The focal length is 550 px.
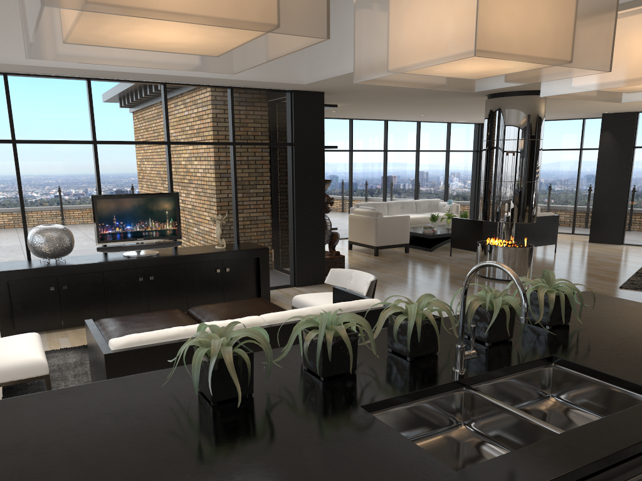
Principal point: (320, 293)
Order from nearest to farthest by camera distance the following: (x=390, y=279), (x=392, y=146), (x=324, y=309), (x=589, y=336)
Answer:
(x=589, y=336) → (x=324, y=309) → (x=390, y=279) → (x=392, y=146)

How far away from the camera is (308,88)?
7342mm

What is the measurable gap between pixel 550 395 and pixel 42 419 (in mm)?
1778

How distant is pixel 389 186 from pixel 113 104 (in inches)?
321

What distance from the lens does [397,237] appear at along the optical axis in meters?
10.8

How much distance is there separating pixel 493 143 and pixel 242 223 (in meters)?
3.85

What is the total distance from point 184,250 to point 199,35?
18.7 feet

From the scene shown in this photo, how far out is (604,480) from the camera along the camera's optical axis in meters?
1.40

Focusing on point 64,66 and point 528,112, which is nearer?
point 64,66

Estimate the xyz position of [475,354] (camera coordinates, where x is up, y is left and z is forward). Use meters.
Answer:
(-0.21, -0.54, 1.93)

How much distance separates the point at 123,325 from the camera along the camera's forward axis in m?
4.58

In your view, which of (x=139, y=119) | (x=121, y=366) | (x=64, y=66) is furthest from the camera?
(x=139, y=119)

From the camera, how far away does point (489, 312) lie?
219cm

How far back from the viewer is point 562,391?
6.87 feet

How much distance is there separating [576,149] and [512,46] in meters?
13.4

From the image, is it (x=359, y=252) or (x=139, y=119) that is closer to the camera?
(x=139, y=119)

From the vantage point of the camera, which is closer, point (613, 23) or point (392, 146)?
point (613, 23)

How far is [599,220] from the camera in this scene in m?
12.0

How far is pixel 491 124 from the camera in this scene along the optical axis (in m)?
8.12

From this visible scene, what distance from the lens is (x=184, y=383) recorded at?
6.12ft

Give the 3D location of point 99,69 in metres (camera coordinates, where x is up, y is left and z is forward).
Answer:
(2.34, 2.31, 5.77)

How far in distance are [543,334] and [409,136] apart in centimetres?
1192

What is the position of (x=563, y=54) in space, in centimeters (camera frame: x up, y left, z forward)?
(65, -66, 150)
